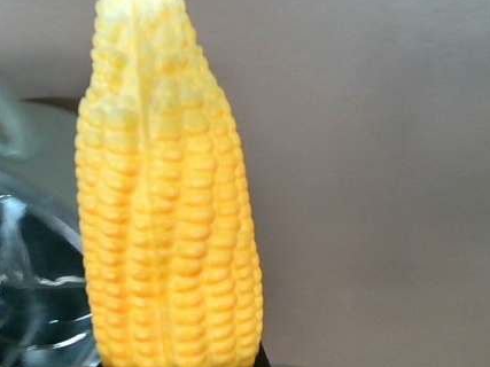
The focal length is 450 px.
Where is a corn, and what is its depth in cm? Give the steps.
Pixel: (170, 258)
Opposite edges: (80, 210), (247, 190)
Span in the image = √((247 − 80)² + (210 − 190)²) = 168 px
Real span ≈ 4.1 cm
Distance from the camera = focal length × real span ÷ span in the image = 450 × 4.1 ÷ 168 = 11.0 cm
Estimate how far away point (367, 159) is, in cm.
32.7
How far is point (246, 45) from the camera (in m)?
0.306
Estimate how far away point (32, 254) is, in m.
0.340
